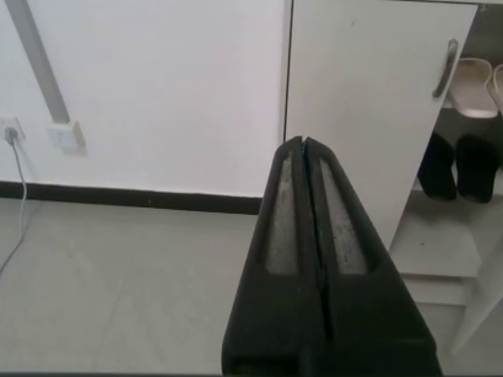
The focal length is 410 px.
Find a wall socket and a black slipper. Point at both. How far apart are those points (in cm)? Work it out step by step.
Wall socket: pixel (0, 120), depth ≈ 106.1 cm
Black slipper: pixel (477, 159), depth ≈ 89.6 cm
Offset across the image ≈ 117.9 cm
Depth offset = 106.1 − 89.6 = 16.5 cm
Distance = √(offset across the image² + depth offset²) = √(117.9² + 16.5²) = 119.0 cm
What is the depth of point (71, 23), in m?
0.869
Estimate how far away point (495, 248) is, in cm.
90.5
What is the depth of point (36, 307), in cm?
101.2
